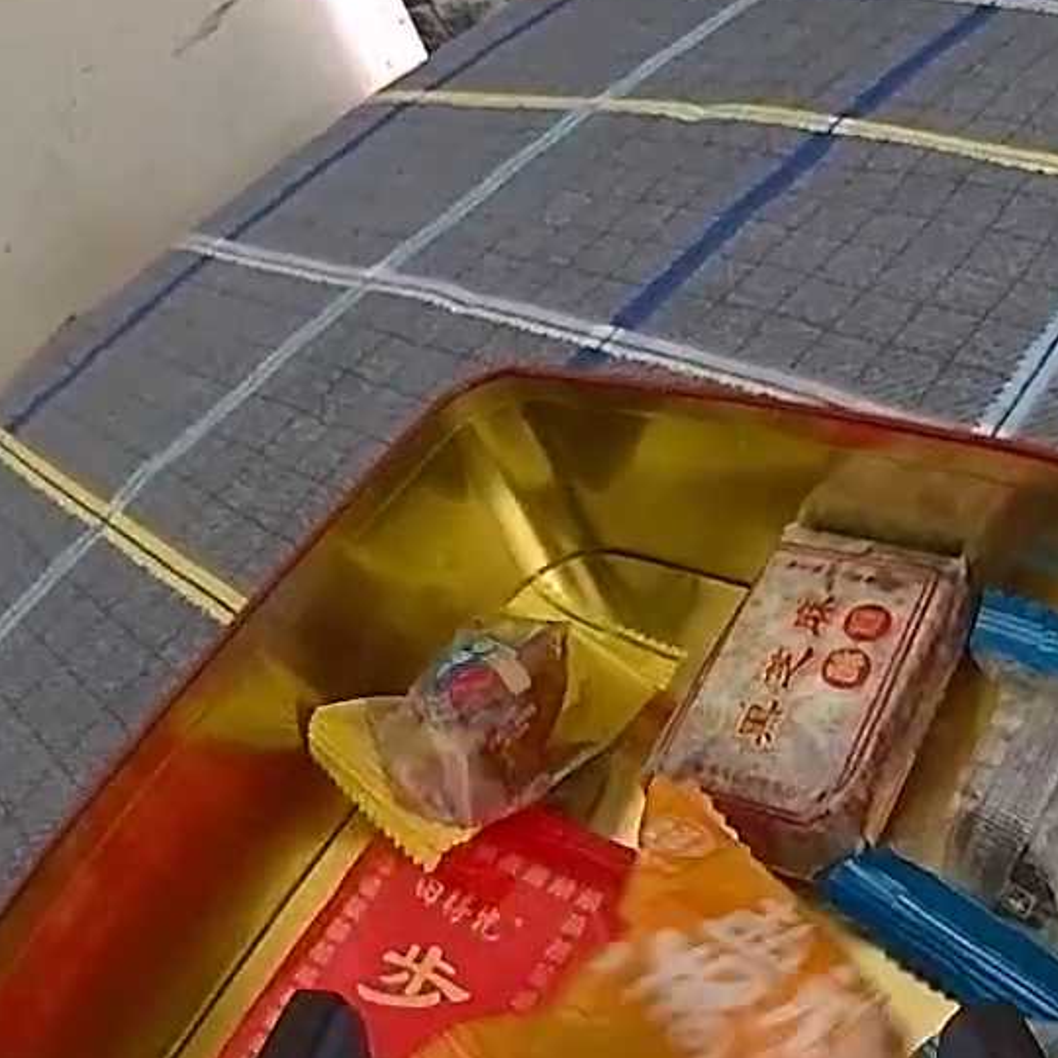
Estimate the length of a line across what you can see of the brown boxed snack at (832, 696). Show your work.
True span: about 3.4 cm
Endpoints: (722, 636), (918, 743)
Span in the image = sqrt((918 - 722)^2 + (743 - 636)^2) = 223 px
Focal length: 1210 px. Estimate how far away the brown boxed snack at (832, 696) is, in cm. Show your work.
Depth = focal length * true span / span in the image = 1210 * 3.4 / 223 = 18.4 cm
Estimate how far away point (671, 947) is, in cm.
14.5
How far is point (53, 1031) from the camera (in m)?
0.17
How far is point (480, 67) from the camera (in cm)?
45.3
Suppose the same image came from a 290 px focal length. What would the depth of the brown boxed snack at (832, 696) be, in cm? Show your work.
Depth = focal length * true span / span in the image = 290 * 3.4 / 223 = 4.4 cm
